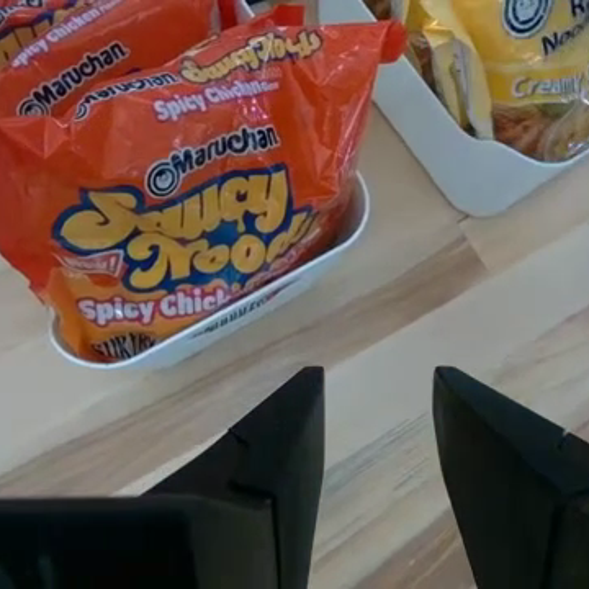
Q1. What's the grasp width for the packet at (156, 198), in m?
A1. approximately 0.081 m

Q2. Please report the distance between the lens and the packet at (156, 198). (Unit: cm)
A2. approximately 15.9 cm

